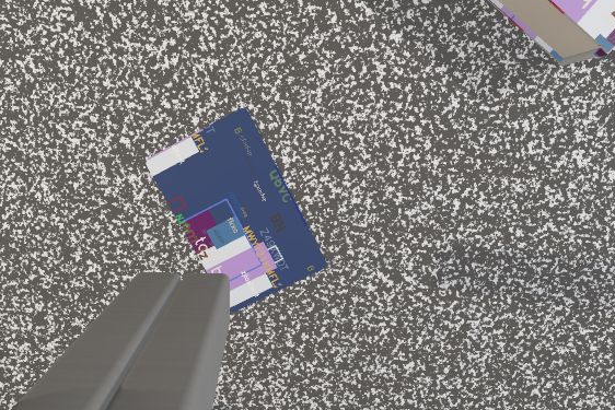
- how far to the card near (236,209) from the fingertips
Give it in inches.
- roughly 2.6 inches
